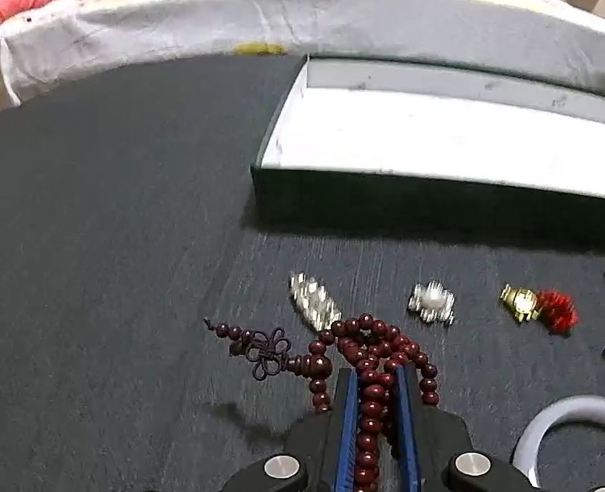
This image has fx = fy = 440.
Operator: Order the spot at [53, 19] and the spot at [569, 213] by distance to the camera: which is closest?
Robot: spot at [569, 213]
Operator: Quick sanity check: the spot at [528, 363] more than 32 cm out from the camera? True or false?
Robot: False.
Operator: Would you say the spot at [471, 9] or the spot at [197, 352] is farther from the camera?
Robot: spot at [471, 9]
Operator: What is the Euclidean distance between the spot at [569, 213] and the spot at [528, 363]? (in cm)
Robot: 9.7
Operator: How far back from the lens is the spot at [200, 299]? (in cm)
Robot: 20.3
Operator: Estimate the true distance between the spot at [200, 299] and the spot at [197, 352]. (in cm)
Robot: 3.1
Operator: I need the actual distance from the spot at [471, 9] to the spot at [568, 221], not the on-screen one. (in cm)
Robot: 45.1
